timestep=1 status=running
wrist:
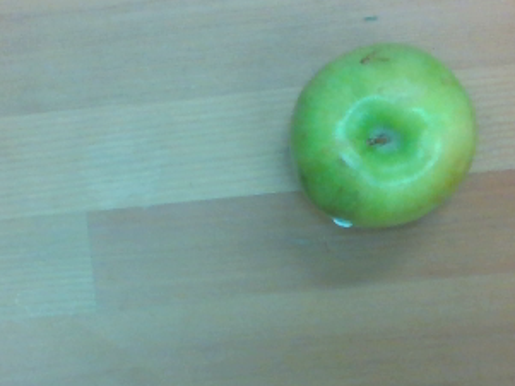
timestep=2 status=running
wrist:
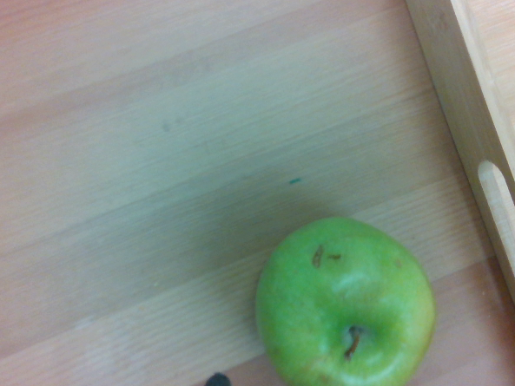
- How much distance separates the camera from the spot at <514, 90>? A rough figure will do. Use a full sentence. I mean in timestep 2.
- The camera's distance to the spot at <514, 90> comes out to 9 inches.
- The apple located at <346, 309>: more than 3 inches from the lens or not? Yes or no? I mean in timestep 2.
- Yes
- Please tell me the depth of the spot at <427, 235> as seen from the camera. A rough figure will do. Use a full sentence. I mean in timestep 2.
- Seen from the camera, the spot at <427, 235> lies at a depth of 9 inches.
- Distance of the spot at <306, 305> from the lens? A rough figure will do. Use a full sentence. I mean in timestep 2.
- The z-distance from the camera to the spot at <306, 305> is 7 inches.
